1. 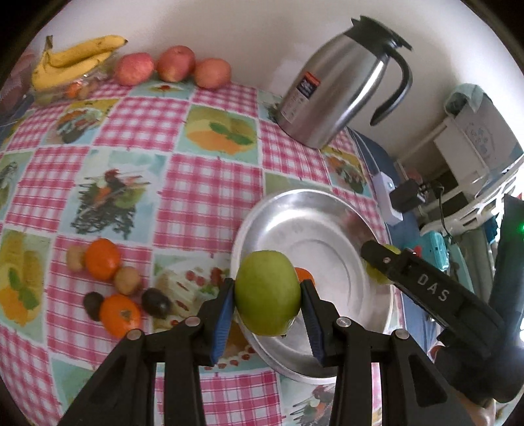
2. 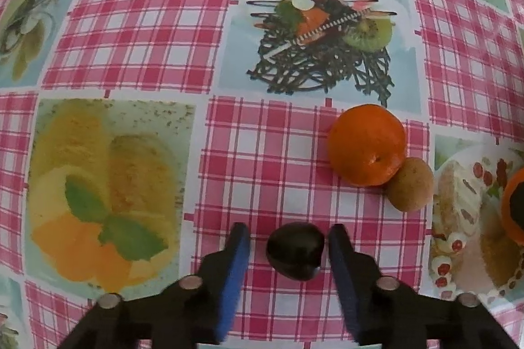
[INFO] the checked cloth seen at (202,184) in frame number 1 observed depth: 223 mm
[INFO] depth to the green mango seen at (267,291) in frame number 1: 97 mm
